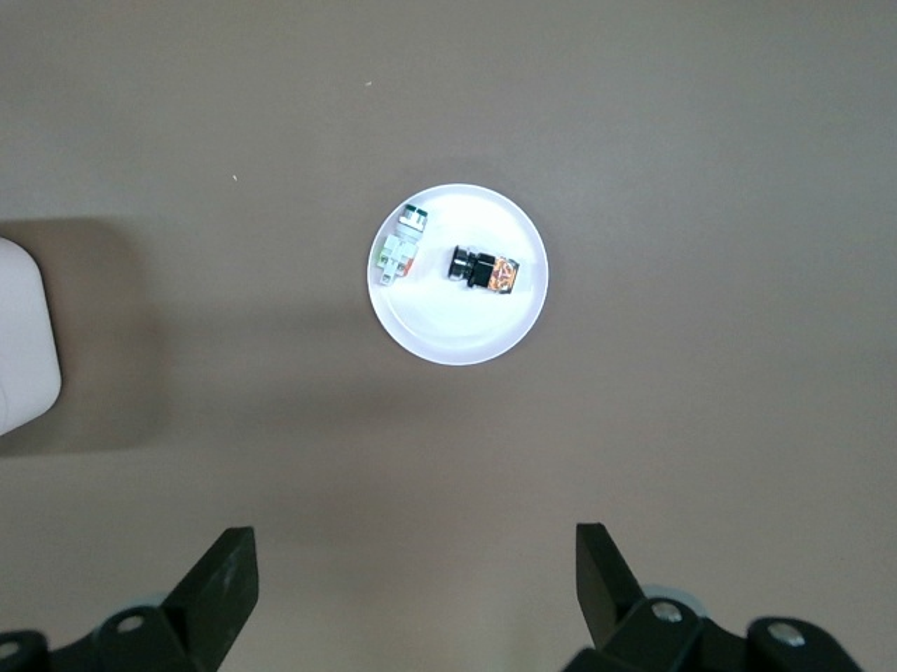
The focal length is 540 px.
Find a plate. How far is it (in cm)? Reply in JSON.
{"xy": [443, 321], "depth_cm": 58.1}
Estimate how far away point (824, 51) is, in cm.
53.0
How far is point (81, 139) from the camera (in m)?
0.556
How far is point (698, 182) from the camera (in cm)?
55.4
